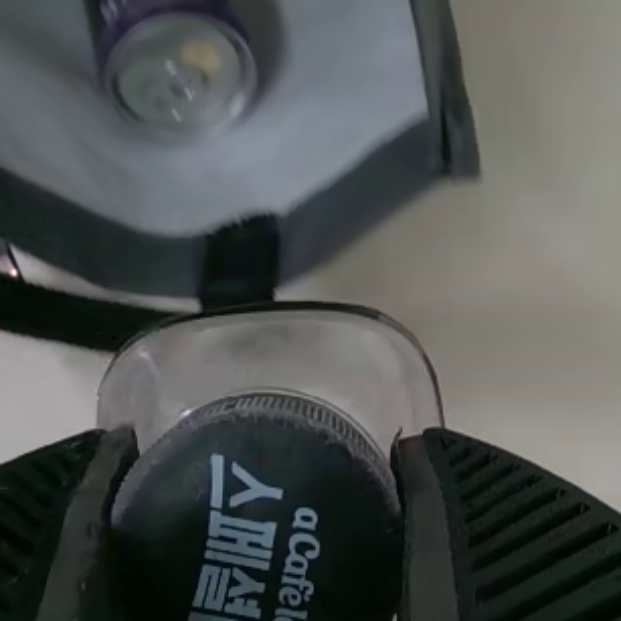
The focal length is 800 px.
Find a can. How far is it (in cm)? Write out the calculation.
Pixel: (170, 43)
Edge pixels: (91, 32), (232, 3)
Span in pixels = sqrt((232 - 91)^2 + (32 - 3)^2) = 144 px
Actual span: about 4.9 cm
Distance = focal length * actual span / span in pixels = 800 * 4.9 / 144 = 27.2 cm
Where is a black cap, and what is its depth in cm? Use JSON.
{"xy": [255, 539], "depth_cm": 9.7}
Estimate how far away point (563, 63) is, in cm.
40.3
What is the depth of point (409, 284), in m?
0.369
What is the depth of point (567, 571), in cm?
8.3
